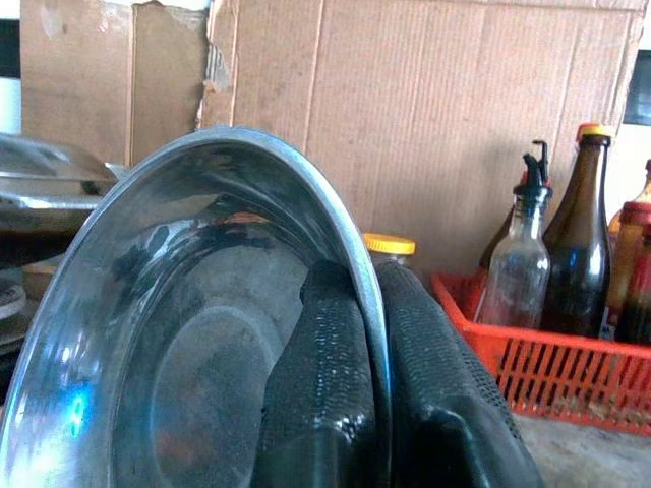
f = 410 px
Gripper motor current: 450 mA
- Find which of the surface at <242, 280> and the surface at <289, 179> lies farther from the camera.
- The surface at <242, 280>
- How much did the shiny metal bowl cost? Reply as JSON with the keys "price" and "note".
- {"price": null, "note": "The photo can't show what the bowl cost."}
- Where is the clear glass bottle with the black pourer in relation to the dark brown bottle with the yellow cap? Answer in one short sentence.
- The clear glass bottle is just to the left of the dark brown bottle.
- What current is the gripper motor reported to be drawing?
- 450 mA
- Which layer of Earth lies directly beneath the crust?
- The mantle
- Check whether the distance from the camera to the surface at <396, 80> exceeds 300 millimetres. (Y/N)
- Y
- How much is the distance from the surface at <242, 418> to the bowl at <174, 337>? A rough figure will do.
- 48 millimetres
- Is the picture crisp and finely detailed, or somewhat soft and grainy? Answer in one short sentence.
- The picture is somewhat soft and grainy.
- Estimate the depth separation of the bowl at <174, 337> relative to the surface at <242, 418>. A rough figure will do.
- 29 millimetres
